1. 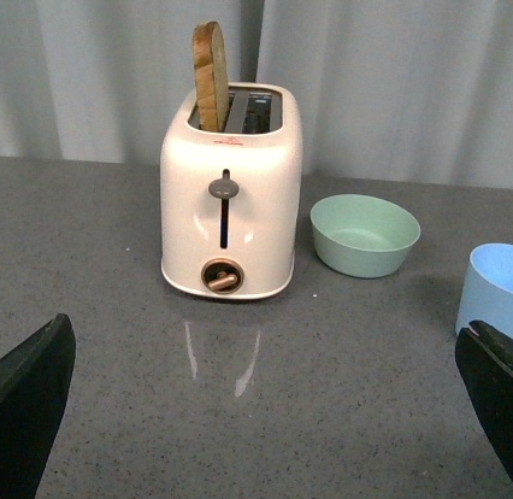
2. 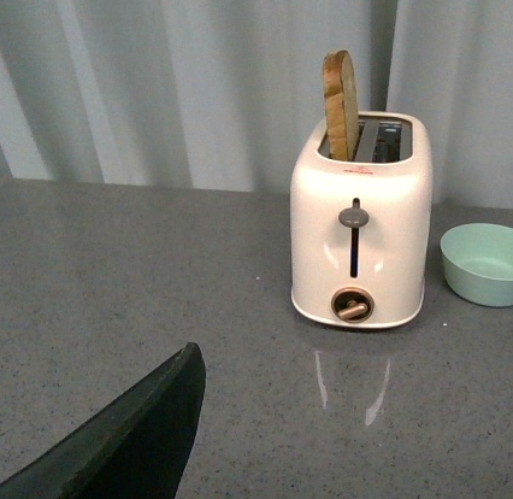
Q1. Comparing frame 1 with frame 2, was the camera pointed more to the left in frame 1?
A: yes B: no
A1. B

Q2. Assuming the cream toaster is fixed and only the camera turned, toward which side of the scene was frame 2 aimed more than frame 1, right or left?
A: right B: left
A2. B

